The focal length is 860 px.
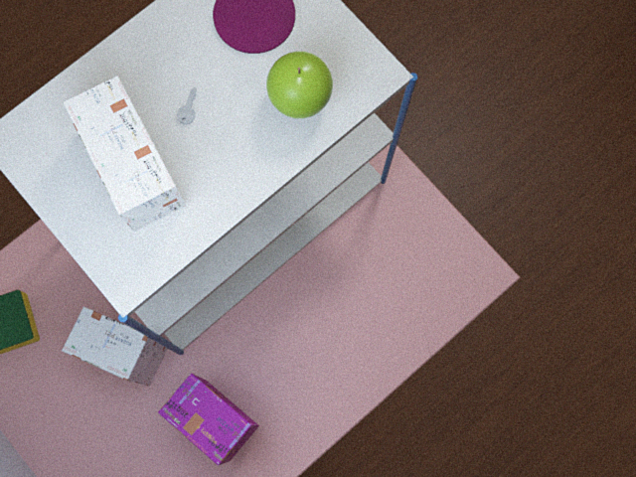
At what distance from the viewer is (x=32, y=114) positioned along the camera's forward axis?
2.952 feet

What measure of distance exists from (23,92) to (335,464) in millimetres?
1231

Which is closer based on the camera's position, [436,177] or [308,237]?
[308,237]

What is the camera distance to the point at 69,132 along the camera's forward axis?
35.27 inches

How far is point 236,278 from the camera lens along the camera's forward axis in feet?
4.094

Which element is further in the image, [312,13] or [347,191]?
[347,191]

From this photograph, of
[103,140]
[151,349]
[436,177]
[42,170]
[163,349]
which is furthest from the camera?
[436,177]

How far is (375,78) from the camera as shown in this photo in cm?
91.2

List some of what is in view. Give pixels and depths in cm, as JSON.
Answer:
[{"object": "key", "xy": [187, 109], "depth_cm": 89.8}]

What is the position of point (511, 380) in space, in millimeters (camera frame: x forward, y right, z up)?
(2076, 467, -342)

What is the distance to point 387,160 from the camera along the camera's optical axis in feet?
3.894

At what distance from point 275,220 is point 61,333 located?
394mm

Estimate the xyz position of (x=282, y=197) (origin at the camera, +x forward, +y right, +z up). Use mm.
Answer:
(1079, -44, 52)

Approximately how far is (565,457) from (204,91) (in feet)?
4.904

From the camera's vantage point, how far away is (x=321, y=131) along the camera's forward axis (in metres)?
0.898

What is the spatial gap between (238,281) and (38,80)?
125.2 centimetres

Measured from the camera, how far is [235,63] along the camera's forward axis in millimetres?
914

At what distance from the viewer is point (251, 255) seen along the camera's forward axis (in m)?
1.062
